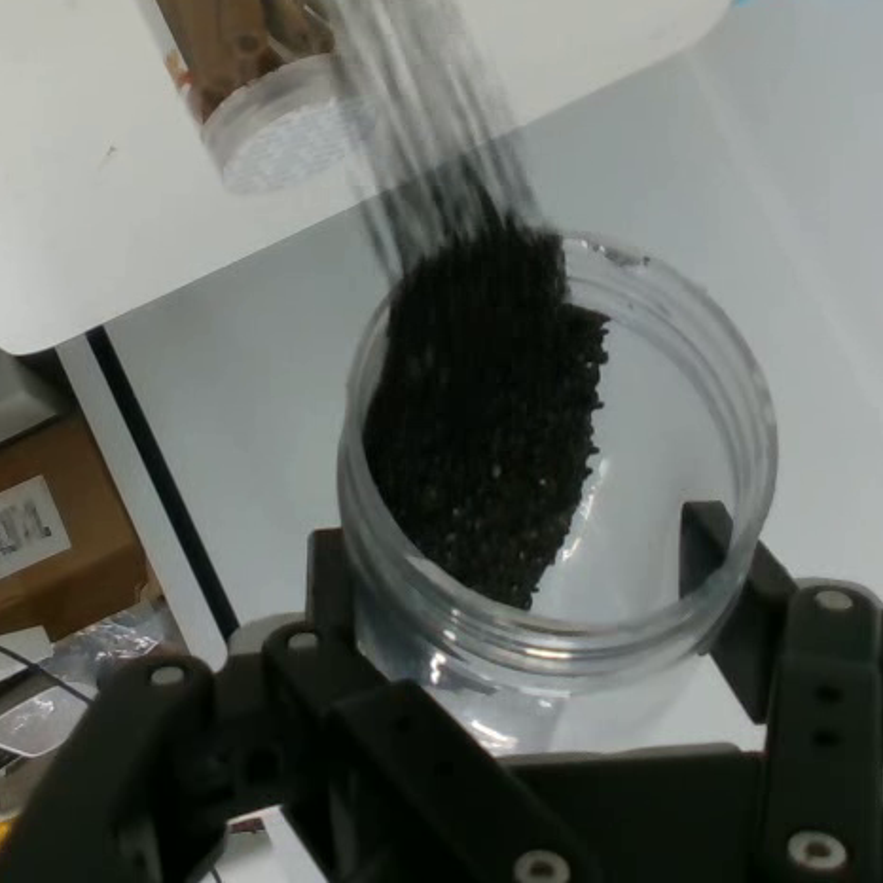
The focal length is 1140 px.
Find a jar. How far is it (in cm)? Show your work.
Pixel: (245, 38)
Endpoints: (179, 92), (331, 27)
Apparent size = sqrt((331 - 179)^2 + (92 - 27)^2) = 165 px
Real size ≈ 5.9 cm
Distance from the camera = focal length * real size / apparent size = 1140 * 5.9 / 165 = 40.8 cm
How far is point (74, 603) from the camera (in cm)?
137.4
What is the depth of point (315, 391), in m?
1.200
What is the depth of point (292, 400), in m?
1.204
